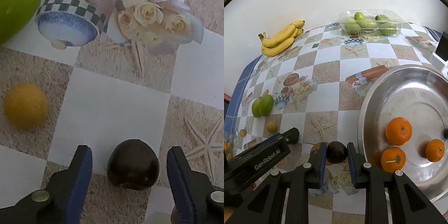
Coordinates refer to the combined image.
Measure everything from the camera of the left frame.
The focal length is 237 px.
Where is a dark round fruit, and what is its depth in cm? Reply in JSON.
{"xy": [133, 170], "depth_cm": 12.0}
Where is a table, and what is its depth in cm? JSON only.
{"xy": [216, 50], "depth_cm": 17.6}
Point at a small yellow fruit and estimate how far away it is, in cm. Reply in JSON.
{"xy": [25, 106], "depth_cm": 11.8}
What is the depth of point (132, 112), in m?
0.150
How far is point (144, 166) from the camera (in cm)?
12.2
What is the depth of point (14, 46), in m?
0.145
